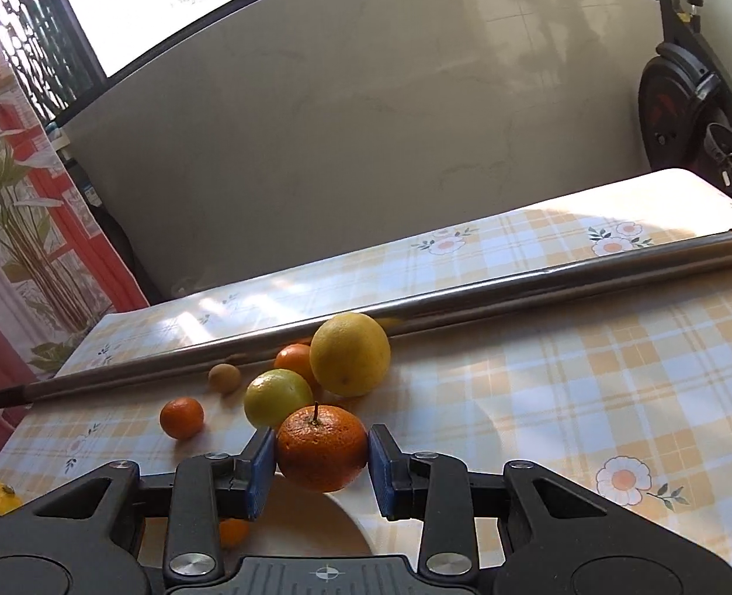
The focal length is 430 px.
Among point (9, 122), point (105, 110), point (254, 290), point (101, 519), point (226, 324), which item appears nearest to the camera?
point (101, 519)

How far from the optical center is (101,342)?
22.74 inches

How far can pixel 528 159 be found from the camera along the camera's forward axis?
4.343ft

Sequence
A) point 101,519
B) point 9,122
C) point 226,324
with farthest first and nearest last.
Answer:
1. point 9,122
2. point 226,324
3. point 101,519

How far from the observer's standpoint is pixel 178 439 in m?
0.320

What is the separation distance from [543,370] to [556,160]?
1.272 meters

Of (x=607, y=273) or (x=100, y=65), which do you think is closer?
(x=607, y=273)

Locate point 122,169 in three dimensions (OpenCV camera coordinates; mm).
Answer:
(-944, -529, 1489)

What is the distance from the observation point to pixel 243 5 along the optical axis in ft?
4.001

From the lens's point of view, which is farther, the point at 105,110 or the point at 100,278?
the point at 105,110

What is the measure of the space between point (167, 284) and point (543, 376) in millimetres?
1800

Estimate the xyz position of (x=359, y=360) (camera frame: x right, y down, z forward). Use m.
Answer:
(-0.004, 0.041, 0.282)

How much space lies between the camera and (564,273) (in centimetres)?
30.0

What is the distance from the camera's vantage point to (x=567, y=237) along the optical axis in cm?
38.6

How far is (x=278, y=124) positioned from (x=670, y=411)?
1405 millimetres

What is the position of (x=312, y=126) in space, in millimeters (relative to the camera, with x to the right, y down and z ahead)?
(-166, -566, 1357)

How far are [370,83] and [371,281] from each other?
105.2 cm

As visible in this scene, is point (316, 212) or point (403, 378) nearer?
point (403, 378)

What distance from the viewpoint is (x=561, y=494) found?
0.077m

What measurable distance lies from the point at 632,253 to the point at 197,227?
158.9 cm

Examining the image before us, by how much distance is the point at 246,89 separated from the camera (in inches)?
51.28

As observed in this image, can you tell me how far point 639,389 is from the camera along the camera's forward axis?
22.4 cm

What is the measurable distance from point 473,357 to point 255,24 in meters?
1.335
